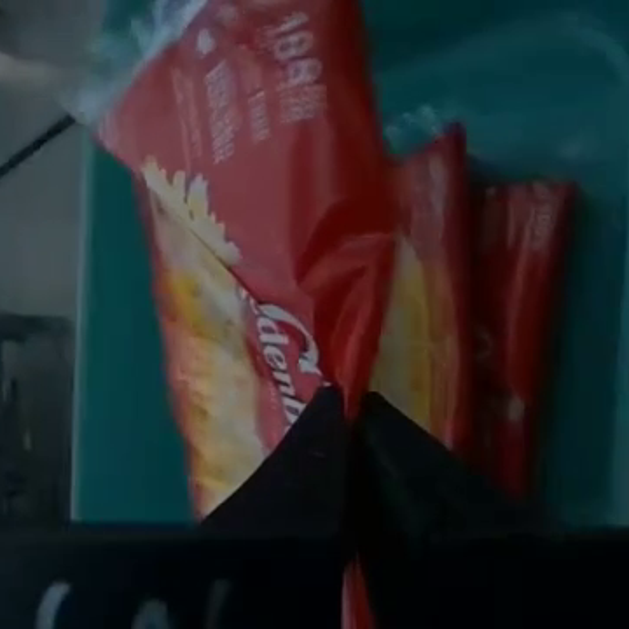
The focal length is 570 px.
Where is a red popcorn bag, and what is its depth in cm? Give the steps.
Location: (526, 208)
Opposite edges: (485, 464), (528, 184)
Span in the image = sqrt((528 - 485)^2 + (464 - 184)^2) = 283 px
Real span ≈ 9.1 cm
Depth = focal length * real span / span in the image = 570 * 9.1 / 283 = 18.3 cm
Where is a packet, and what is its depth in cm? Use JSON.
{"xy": [432, 203], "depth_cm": 18.0}
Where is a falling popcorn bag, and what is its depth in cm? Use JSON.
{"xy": [238, 124], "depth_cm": 11.7}
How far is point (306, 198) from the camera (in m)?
0.105
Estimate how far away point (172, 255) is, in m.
0.140
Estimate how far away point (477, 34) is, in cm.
21.2
